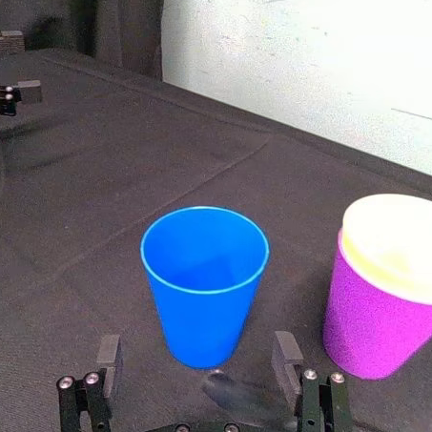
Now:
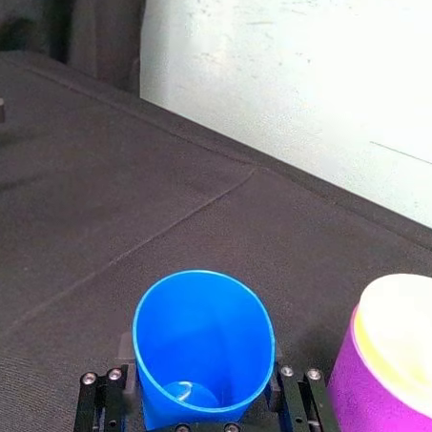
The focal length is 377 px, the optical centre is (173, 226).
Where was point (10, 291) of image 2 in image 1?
[54, 245]
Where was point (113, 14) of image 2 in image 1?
[135, 6]
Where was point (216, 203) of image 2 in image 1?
[234, 167]
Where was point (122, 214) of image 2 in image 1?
[148, 180]
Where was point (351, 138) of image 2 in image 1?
[372, 107]
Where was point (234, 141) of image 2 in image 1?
[251, 113]
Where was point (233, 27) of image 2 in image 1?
[250, 7]
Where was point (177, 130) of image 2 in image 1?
[198, 107]
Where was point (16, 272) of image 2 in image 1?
[59, 230]
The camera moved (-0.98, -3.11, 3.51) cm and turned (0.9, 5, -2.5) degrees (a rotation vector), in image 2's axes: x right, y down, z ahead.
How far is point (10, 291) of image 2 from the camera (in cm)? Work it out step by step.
Same point in image 1: (54, 245)
Lens distortion: small
Corrected for the turn = (54, 245) rotated by (-0.9, -5, 2.5) degrees = (16, 246)
Shift in y = 246 - 291 = -45 px
Pixels from centre = 246 - 226 = 20 px
Depth = (focal length · move down - pixels from centre · move ahead) / shift = (377 · (-3.11) - 20 · 3.51) / (-45) = (-1172.47 - 70.2) / (-45) = -1242.67 / (-45) = 27.6 cm
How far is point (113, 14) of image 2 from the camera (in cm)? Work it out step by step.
Same point in image 1: (135, 6)
Lens distortion: small
Corrected for the turn = (135, 6) rotated by (-0.9, -5, 2.5) degrees = (111, 9)
Shift in y = 9 - 14 = -5 px, too small to triangulate
Estimated depth ≈ 72.7 cm
